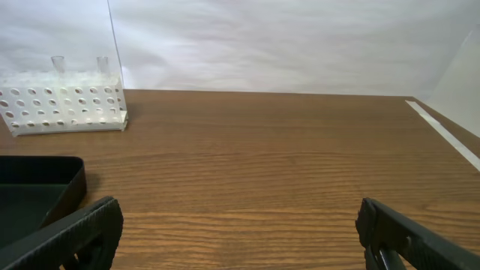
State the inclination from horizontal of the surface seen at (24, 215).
1 deg
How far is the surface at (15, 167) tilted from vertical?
9 deg
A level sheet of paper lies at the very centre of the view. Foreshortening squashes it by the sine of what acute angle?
33 deg
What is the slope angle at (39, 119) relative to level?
90 deg
